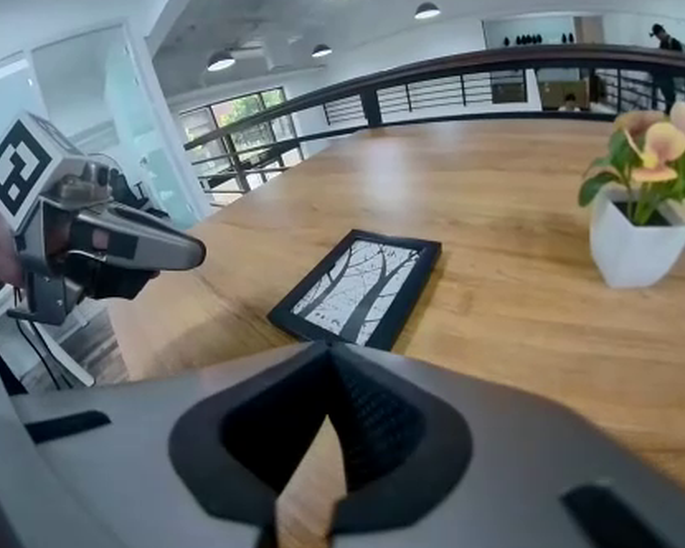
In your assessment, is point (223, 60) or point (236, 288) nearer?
point (236, 288)

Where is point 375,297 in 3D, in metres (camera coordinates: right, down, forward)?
(0.029, 0.021, 0.223)

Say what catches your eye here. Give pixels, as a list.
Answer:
- pot (644, 220)

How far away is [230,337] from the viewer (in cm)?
23.2

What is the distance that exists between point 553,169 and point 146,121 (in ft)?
9.830

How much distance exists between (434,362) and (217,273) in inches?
11.43

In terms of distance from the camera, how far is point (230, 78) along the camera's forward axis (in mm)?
3464

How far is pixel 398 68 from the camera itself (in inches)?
29.82

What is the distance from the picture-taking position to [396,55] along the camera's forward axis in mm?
4069

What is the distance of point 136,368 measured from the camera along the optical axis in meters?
0.217

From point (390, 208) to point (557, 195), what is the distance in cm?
23.9

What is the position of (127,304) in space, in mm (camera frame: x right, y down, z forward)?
(-327, 61, 315)

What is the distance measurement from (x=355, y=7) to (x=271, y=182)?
5683 mm

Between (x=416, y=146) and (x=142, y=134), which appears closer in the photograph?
(x=416, y=146)

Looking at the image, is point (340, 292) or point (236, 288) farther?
point (236, 288)

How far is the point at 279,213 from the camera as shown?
16.96 inches

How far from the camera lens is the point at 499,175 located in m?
0.350

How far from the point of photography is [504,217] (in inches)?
10.71
